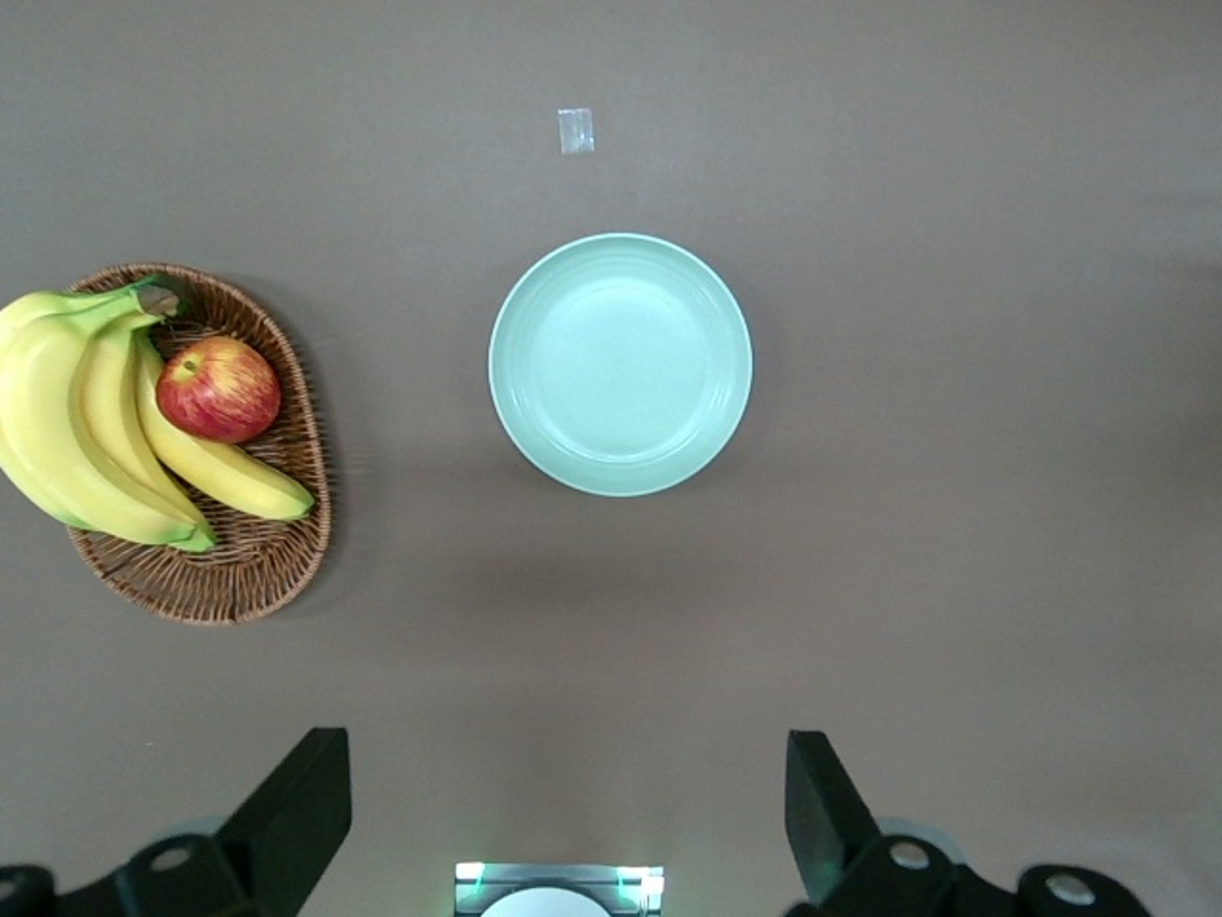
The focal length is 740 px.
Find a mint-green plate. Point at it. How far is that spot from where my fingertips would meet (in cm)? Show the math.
Where the fingertips would meet: pixel (570, 746), depth ≈ 16.4 cm
Mint-green plate: pixel (621, 342), depth ≈ 57.1 cm
Ahead = object depth - fingertip depth = 57.1 - 16.4 = 40.7 cm
Right of the fingertips ≈ 1.4 cm
Down from the fingertips ≈ -15.8 cm
Straight-line distance = √(ahead² + right² + down²) = √(40.7² + 1.4² + (-15.8)²) = 43.7 cm
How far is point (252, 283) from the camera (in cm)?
55.9
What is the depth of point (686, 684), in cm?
64.9
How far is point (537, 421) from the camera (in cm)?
57.6
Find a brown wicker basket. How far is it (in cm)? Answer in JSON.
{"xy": [260, 564], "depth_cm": 60.1}
